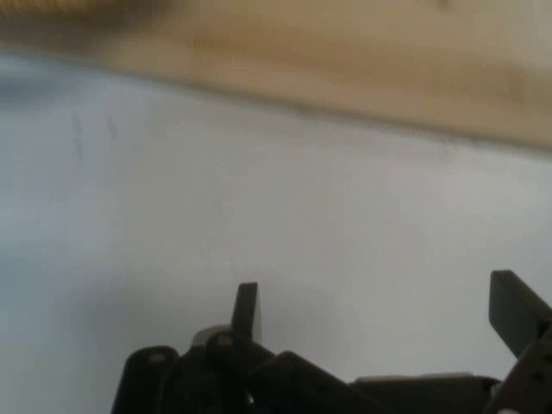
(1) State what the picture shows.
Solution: The picture shows an open black gripper over a bare, pale surface, with a tan, wood-like strip along the top.
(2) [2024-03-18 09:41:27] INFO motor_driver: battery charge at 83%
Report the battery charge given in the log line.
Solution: 83%
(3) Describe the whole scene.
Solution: A plain, pale white or bluish-grey surface fills most of the view, with a light tan, wood-like board or surface running across the top. The black fingers of a gripper reach in from the bottom edge, with nothing held between them. A blurry, brownish-yellow object is partly visible in the top left corner.
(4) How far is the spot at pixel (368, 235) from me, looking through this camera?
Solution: 0.330m
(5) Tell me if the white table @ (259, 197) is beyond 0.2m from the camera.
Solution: yes
